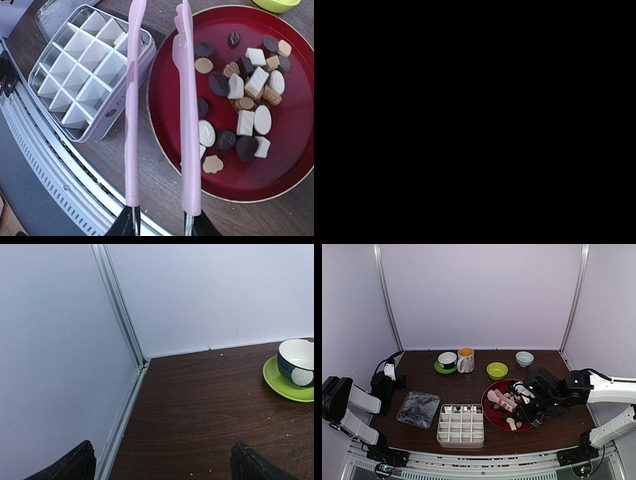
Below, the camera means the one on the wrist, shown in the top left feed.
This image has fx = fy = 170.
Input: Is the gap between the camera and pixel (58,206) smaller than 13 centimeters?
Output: no
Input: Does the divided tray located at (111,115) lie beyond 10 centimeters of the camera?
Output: yes
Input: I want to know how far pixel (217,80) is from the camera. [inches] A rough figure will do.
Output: 8 inches
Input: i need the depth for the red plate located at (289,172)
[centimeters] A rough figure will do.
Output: 20 centimeters
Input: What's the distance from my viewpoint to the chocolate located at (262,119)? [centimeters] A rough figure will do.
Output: 20 centimeters
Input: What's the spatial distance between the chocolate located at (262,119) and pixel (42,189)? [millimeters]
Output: 423 millimeters
